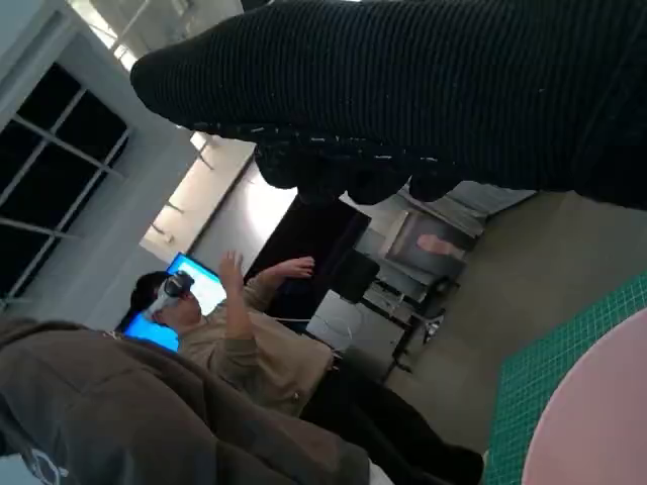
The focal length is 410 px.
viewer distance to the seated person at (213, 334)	1220 mm
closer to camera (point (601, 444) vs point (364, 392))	Point (601, 444)
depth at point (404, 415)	1185 mm
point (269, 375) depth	1143 mm
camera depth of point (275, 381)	1139 mm
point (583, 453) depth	244 mm
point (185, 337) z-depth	1226 mm
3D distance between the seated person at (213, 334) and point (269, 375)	216 mm
